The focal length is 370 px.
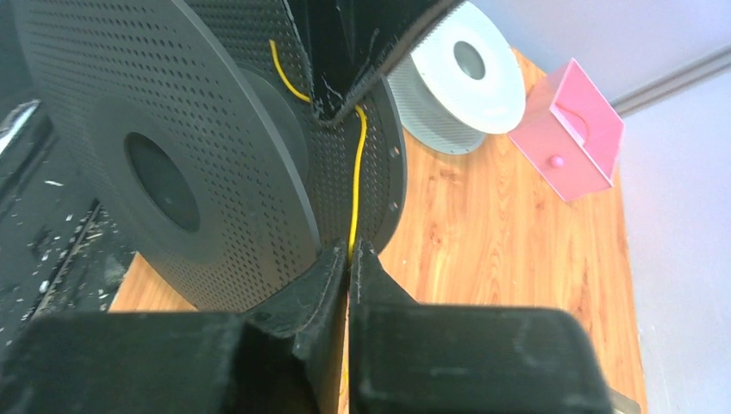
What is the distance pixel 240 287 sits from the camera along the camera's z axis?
17.9cm

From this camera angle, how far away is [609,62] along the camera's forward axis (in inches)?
26.85

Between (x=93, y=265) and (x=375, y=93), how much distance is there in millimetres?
238

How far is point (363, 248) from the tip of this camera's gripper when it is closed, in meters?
0.021

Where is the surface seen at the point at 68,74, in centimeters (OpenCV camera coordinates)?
(-12.9, -5.7, 16.1)

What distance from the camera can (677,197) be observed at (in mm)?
619

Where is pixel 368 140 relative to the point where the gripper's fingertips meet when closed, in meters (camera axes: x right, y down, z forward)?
(0.009, -0.048, 0.021)

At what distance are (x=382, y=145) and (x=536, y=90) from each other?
55.0cm

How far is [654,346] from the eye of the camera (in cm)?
56.5

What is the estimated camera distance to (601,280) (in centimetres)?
57.8

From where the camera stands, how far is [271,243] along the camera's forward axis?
0.464ft

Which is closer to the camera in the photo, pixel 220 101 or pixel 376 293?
pixel 376 293

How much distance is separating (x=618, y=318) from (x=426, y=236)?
15.27 inches

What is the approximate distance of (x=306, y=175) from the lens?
0.202 meters

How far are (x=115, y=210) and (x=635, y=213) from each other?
0.784 metres

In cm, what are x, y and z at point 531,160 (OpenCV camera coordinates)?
(26.2, -6.8, 56.9)

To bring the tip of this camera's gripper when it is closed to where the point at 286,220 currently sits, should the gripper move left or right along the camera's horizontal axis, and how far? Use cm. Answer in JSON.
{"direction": "left", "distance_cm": 2.0}

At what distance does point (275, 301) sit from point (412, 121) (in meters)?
0.388

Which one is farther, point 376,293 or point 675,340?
point 675,340

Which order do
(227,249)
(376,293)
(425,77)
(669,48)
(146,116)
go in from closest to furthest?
(376,293) → (146,116) → (227,249) → (425,77) → (669,48)

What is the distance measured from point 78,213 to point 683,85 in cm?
92.0

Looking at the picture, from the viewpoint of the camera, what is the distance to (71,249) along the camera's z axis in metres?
0.254

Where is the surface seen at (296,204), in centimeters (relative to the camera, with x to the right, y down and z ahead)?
(-2.1, 0.0, 12.0)

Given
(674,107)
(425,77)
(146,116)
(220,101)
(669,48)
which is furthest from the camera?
(674,107)

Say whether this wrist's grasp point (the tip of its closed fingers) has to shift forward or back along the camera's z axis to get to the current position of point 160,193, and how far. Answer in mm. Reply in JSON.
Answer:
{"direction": "forward", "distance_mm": 35}

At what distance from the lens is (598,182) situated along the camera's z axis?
0.535 m
